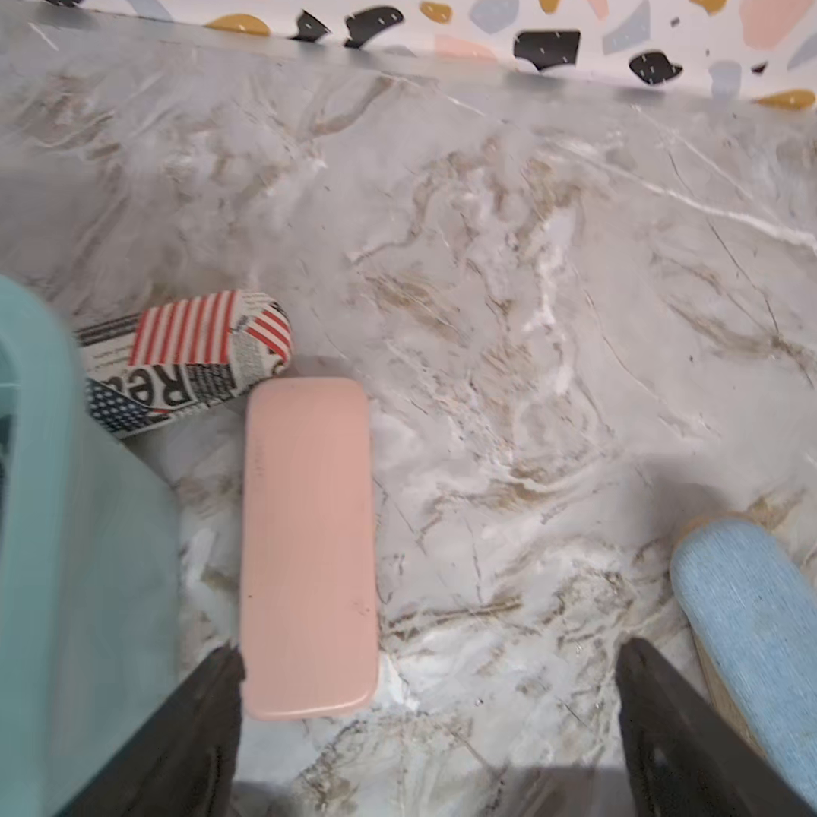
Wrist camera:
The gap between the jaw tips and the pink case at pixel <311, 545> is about 180 mm.
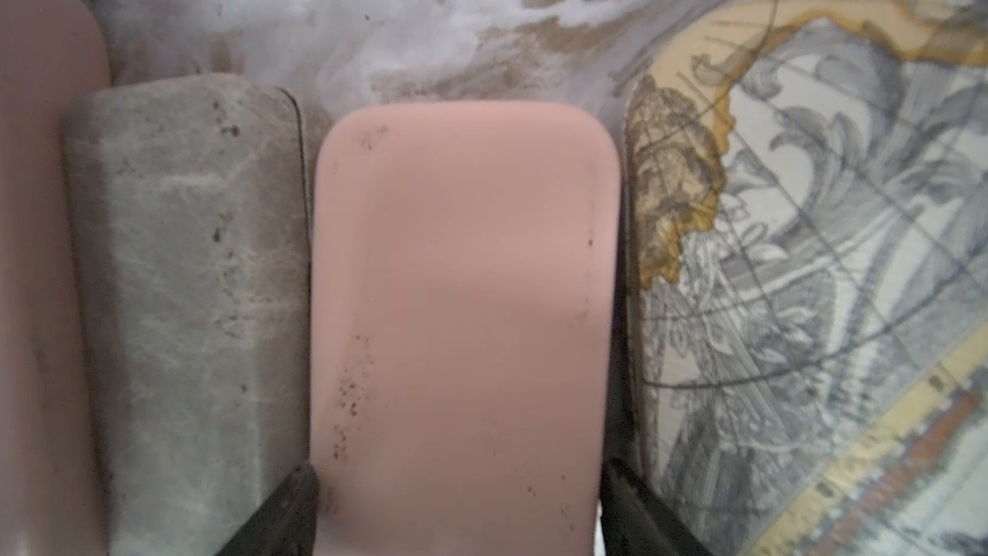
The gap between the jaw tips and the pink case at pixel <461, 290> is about 46 mm.
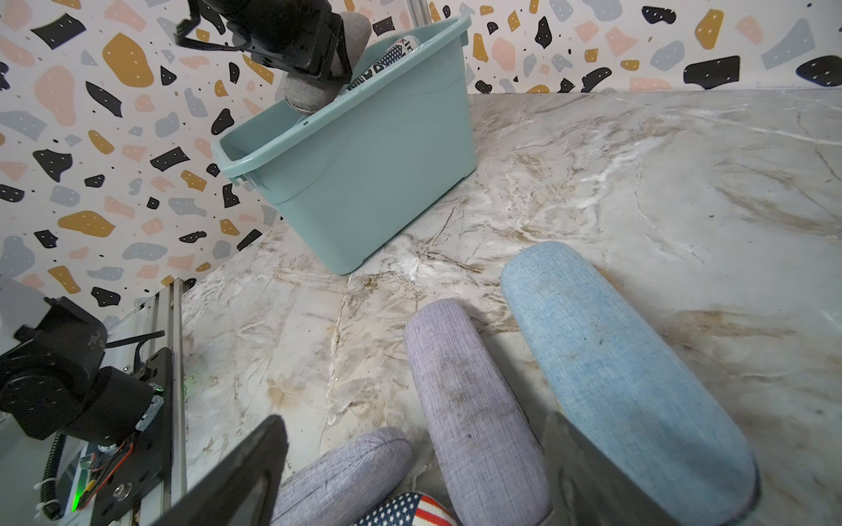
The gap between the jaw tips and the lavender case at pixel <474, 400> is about 109 mm.
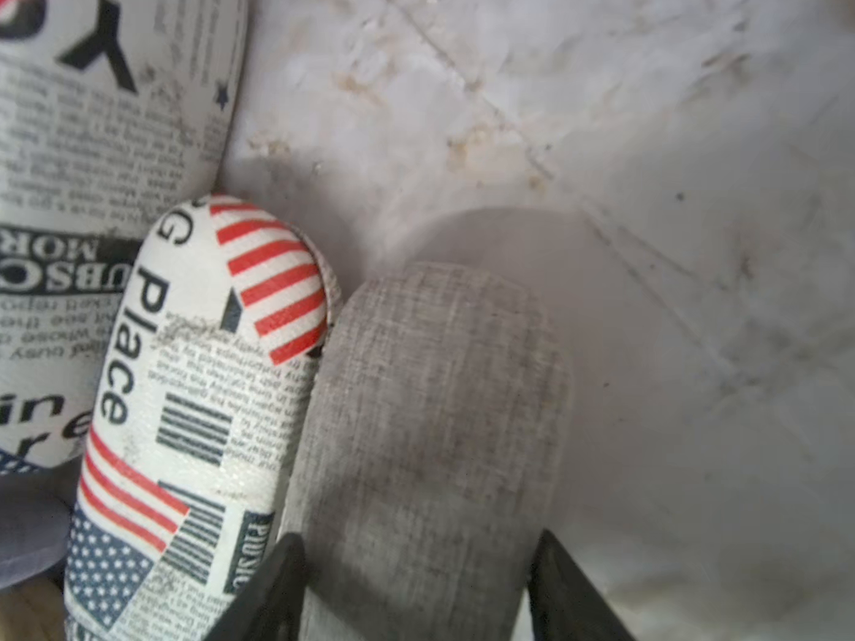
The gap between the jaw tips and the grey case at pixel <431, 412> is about 33 mm.
